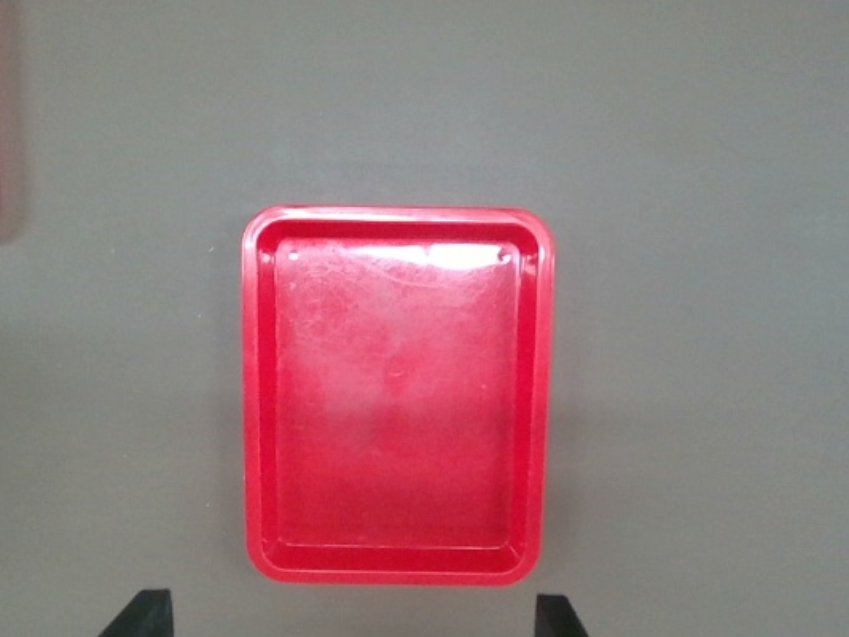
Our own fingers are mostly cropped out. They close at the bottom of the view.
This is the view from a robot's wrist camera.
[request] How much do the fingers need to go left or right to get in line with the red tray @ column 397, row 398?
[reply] 1.2 centimetres right
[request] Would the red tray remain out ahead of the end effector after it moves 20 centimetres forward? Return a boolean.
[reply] true
